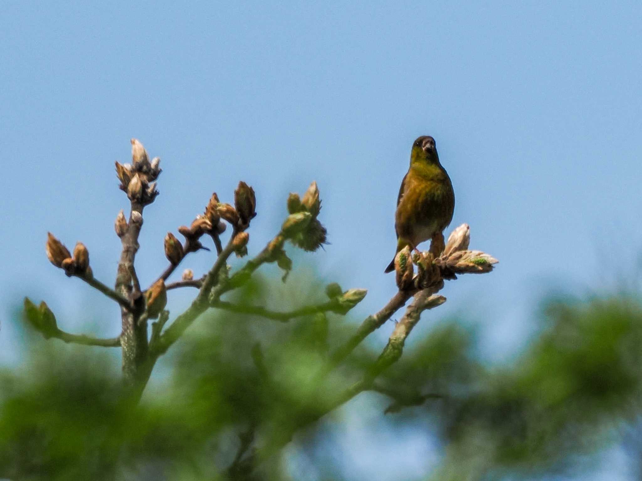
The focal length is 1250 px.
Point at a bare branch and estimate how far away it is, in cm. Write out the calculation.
Pixel: (275, 313)
Opposite edges: (212, 306), (335, 307)
Apparent span = √((335 − 212)² + (307 − 306)²) = 123 px
Real span ≈ 9.9 cm
Depth = focal length × real span / apparent span = 1250 × 9.9 / 123 = 100.6 cm
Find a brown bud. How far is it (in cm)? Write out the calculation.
Pixel: (245, 203)
Opposite edges: (242, 181), (247, 225)
Apparent span = √((247 − 242)² + (225 − 181)²) = 44 px
Real span ≈ 4.8 cm
Depth = focal length × real span / apparent span = 1250 × 4.8 / 44 = 136.4 cm
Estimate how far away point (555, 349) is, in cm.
101.0
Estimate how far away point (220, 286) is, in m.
1.23
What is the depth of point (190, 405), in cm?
77.4
